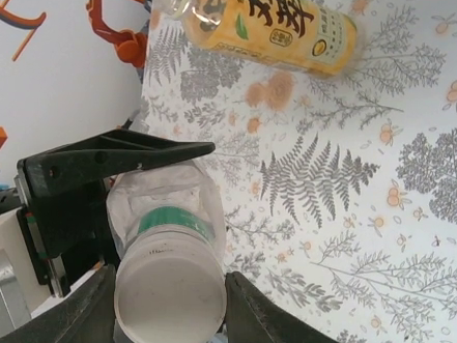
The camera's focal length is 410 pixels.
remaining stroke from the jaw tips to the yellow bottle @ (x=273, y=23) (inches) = 9.9
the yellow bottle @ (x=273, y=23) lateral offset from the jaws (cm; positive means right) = 7.8
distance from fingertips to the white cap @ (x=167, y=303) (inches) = 0.4
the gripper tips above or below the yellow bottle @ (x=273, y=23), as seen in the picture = below
